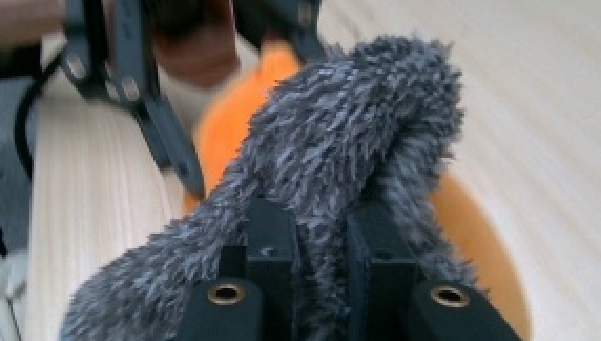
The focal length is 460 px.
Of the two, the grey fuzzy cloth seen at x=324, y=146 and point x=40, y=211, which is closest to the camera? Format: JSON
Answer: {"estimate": "grey fuzzy cloth seen at x=324, y=146"}
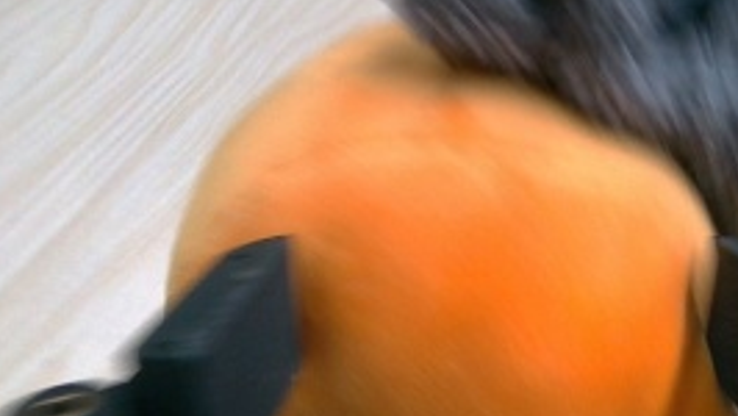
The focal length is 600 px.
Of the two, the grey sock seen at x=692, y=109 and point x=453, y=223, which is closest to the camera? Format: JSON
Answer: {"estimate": "point x=453, y=223"}
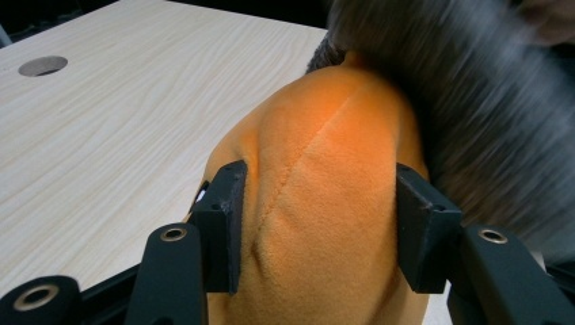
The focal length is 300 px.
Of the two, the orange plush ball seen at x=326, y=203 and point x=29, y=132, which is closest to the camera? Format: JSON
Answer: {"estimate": "orange plush ball seen at x=326, y=203"}
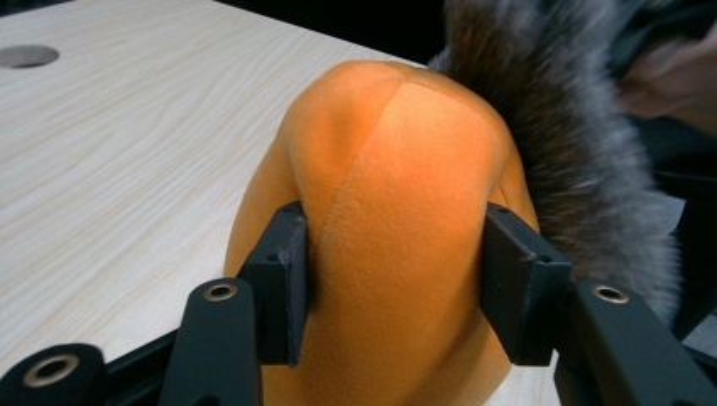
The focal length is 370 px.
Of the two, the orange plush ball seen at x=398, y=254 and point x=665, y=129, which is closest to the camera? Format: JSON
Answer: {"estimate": "orange plush ball seen at x=398, y=254"}
